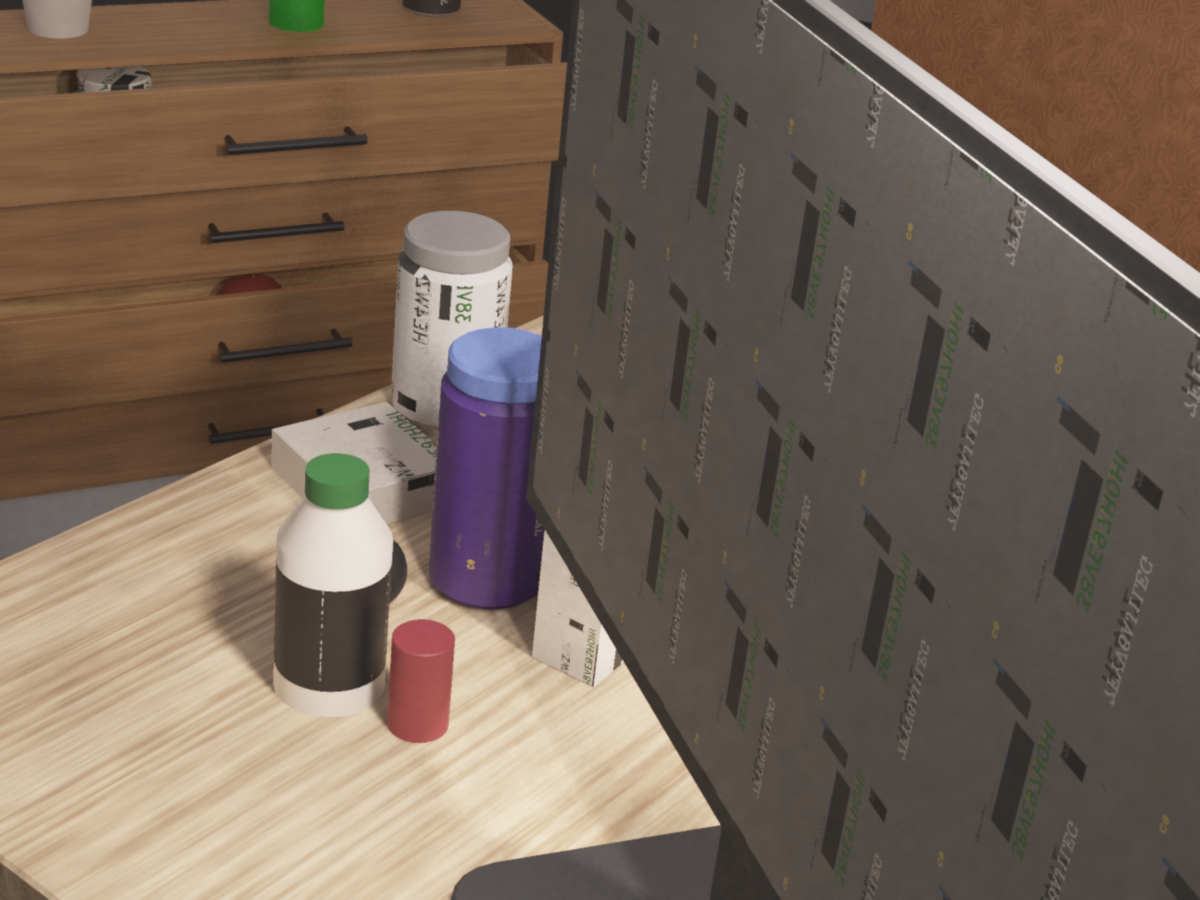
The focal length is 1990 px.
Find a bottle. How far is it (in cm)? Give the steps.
Position in the image: (332, 593)
Endpoints: (329, 716), (336, 453)
Span in the image = √((336 − 329)² + (716 − 453)²) = 263 px
Actual span ≈ 13.1 cm
Distance = focal length × actual span ÷ span in the image = 1990 × 13.1 ÷ 263 = 99.1 cm
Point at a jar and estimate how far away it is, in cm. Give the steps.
Position in the image: (486, 472)
Endpoints: (482, 608), (501, 327)
Span in the image = √((501 − 482)² + (608 − 327)²) = 282 px
Actual span ≈ 14.9 cm
Distance = focal length × actual span ÷ span in the image = 1990 × 14.9 ÷ 282 = 105.1 cm
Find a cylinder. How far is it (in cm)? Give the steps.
Position in the image: (420, 680)
Endpoints: (417, 742), (424, 619)
Span in the image = √((424 − 417)² + (742 − 619)²) = 123 px
Actual span ≈ 6.0 cm
Distance = focal length × actual span ÷ span in the image = 1990 × 6.0 ÷ 123 = 97.1 cm
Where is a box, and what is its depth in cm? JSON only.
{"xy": [373, 442], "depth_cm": 115.1}
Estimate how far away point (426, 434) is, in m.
1.22
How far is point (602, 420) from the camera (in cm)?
85.9
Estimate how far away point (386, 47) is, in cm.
214.8
